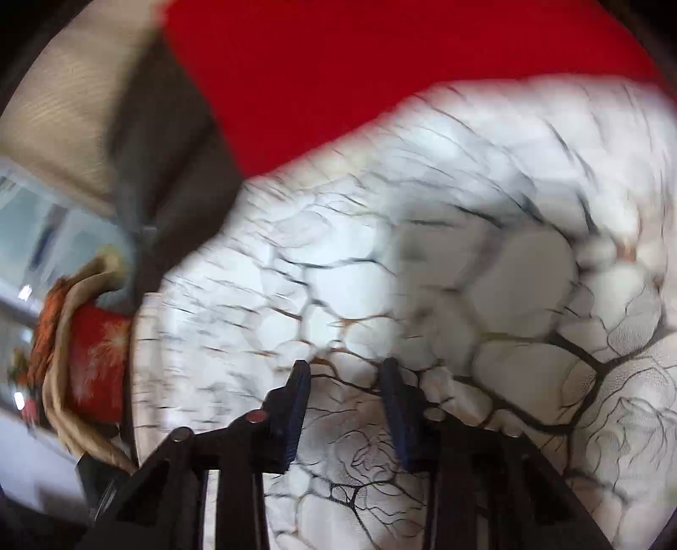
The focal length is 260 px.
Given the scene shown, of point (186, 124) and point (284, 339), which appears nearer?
point (284, 339)

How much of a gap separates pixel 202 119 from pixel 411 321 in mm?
415

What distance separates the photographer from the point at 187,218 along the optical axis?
37.1cm

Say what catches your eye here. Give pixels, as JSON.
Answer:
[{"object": "spread garment", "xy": [466, 254]}]

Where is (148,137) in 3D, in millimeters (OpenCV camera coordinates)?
(-373, -308, 319)

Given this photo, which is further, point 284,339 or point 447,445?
point 284,339

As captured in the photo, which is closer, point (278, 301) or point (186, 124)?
point (278, 301)

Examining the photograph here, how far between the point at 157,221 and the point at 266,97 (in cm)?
40.7

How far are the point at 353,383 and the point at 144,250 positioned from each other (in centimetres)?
71.7

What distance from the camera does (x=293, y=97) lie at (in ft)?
0.66

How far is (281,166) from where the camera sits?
0.804 feet

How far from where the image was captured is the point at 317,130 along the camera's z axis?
21.5 centimetres

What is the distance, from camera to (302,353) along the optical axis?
14.7 centimetres

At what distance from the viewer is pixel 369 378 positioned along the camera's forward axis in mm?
123

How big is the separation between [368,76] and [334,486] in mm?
312

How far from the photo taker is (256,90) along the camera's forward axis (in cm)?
20.2

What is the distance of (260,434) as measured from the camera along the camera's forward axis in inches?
2.88

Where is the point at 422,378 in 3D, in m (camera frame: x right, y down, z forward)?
(0.036, 0.037, 0.110)
